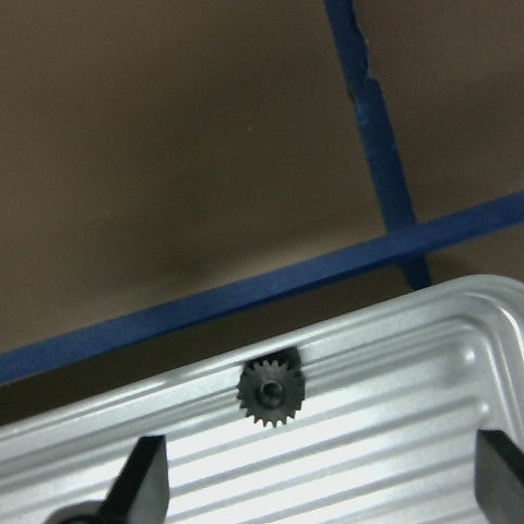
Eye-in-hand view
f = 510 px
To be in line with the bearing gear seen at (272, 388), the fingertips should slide 0.6 in to the left.
